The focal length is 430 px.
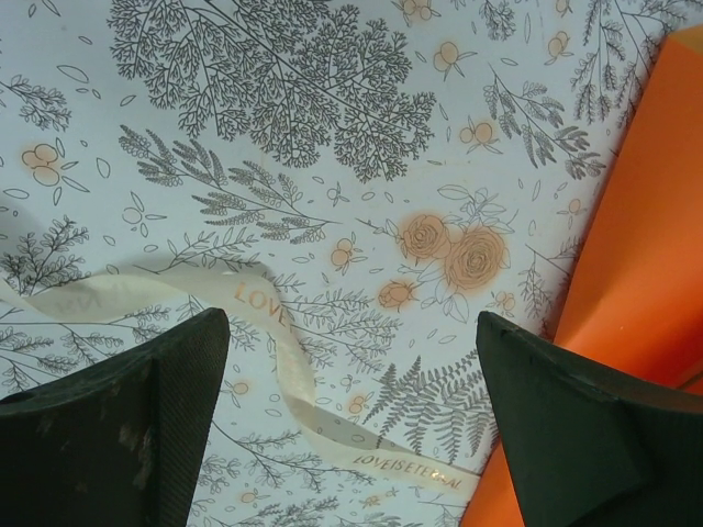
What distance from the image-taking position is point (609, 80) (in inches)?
10.06

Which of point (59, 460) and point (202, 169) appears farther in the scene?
point (202, 169)

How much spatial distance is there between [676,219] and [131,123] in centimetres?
29.6

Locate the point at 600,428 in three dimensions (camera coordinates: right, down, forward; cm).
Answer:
(4.4, 2.8, 7.3)

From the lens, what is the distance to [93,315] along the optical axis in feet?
0.70

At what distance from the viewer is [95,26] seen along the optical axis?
0.17 m

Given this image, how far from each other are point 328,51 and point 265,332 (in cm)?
15.1

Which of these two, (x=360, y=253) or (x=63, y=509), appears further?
(x=360, y=253)

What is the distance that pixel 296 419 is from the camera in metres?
0.28

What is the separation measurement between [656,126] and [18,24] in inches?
12.68

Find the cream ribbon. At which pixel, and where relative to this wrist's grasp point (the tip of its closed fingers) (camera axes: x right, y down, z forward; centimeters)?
[289,352], offset (-3.6, 3.4, 10.7)

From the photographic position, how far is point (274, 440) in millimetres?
277

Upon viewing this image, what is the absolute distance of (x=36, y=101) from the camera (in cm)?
17.6

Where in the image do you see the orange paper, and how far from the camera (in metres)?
(643,243), 0.256 metres

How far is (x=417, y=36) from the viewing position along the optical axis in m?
0.21

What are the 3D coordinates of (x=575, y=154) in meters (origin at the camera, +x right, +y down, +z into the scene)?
(0.142, -0.069, 0.267)

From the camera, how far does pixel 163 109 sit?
191mm

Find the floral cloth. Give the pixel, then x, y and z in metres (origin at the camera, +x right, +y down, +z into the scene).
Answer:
(276, 99), at (-0.034, -0.078, 0.203)

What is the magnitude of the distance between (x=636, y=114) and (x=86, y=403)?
30.9cm

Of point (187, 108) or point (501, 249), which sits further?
point (501, 249)
